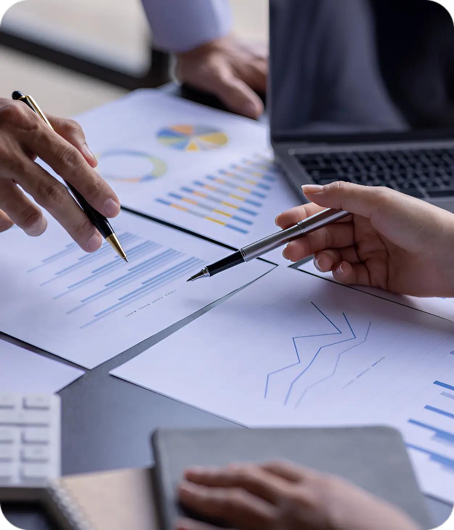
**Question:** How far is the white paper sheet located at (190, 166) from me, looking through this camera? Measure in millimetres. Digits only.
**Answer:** 796

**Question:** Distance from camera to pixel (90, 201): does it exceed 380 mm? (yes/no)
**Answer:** Yes.

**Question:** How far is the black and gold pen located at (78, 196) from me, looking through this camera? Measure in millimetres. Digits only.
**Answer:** 640

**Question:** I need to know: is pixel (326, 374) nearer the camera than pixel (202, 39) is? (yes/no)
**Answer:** Yes.

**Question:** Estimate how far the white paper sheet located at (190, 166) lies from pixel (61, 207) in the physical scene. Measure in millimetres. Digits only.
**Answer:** 189

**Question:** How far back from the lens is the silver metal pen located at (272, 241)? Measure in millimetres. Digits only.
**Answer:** 654

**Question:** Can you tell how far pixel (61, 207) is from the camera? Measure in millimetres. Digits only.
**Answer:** 627

